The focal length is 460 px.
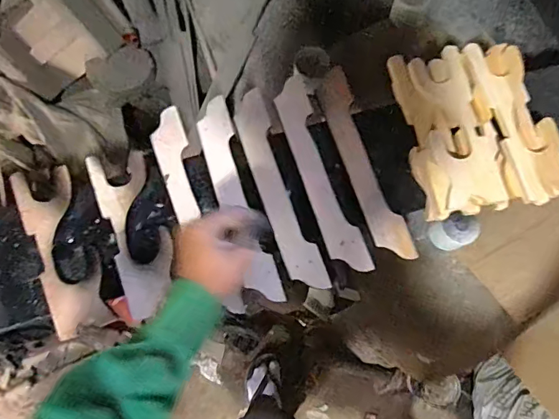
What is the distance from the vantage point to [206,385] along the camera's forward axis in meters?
1.289

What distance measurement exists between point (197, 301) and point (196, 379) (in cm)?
98.7

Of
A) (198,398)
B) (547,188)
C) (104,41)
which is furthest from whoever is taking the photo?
(198,398)

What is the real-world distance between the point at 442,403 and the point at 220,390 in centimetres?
59.2

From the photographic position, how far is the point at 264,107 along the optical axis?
2.105ft

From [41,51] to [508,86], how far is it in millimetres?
1107

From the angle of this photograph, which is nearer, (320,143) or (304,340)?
(320,143)

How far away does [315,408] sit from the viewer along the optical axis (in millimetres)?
1288

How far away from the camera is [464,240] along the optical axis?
28.67 inches

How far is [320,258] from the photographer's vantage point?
0.593 metres

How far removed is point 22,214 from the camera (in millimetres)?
586

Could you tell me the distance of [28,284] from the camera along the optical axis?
1.949 ft

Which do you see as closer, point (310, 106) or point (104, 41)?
point (310, 106)

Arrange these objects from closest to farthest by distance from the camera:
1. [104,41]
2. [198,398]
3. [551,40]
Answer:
[551,40] → [104,41] → [198,398]

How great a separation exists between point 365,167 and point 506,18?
62.5cm

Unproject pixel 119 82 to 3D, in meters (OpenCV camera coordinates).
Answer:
(-0.403, -0.320, 1.159)

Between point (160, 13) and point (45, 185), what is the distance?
2.035ft

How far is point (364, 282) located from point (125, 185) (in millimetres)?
512

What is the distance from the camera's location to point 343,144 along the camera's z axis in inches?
25.16

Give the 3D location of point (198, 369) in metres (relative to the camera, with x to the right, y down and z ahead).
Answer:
(-0.226, 0.449, 1.286)

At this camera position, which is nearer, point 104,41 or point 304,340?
point 104,41

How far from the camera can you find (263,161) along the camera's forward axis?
0.624 m

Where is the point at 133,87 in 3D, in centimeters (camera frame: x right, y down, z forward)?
(-36.6, -30.7, 115.2)
